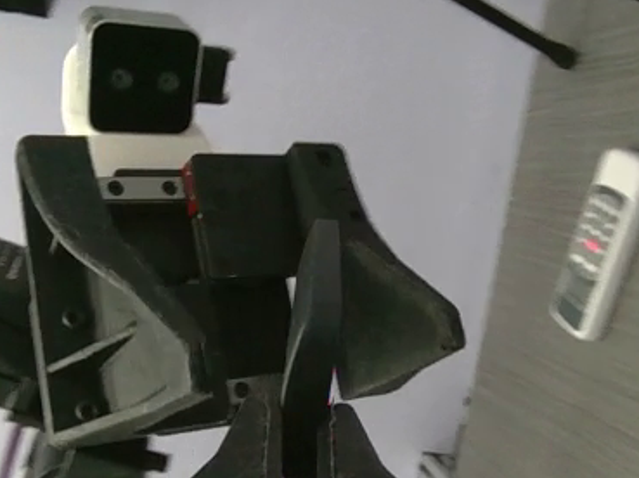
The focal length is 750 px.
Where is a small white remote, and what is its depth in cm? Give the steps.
Position in the image: (631, 174)
Endpoints: (571, 333), (637, 153)
Span in pixels = sqrt((637 - 571)**2 + (333 - 153)**2) = 192 px
Actual span ~ 13.3 cm
Depth = focal length * actual span / span in pixels = 750 * 13.3 / 192 = 52.0 cm
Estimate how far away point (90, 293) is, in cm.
23.4
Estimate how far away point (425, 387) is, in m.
0.831
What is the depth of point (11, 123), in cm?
67.8
